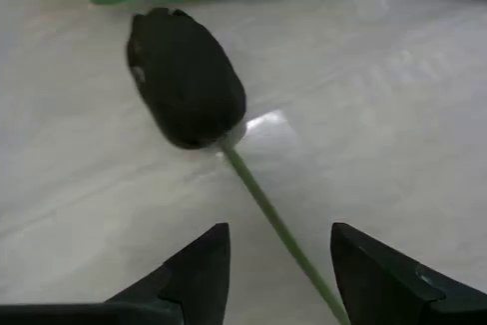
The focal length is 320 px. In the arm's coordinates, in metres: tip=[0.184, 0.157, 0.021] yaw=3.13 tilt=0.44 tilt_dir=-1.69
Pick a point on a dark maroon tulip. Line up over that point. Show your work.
Dark maroon tulip: at (186, 77)
Going straight down, the gripper lands at: (268, 232)
Error right in the image ≈ -0.036 m
Error up in the image ≈ 0.064 m
Image right, in the arm's axes = (cos(yaw), sin(yaw)) = (cos(3.13), sin(3.13)) = (-1.000, 0.012)
Image up, in the arm's axes = (-sin(yaw), cos(yaw)) = (-0.012, -1.000)
Move = error right × image right + error up × image up = -0.036 × (-1.000, 0.012) + 0.064 × (-0.012, -1.000) = (0.035, -0.064) m
Goal = tip + move = (0.184, 0.157) + (0.035, -0.064) = (0.219, 0.093) m
Length of the move = √(0.035² + (-0.064)²) = 0.073 m
Lined up already (within 0.02 m)? 0.073 ≥ 0.02, so no
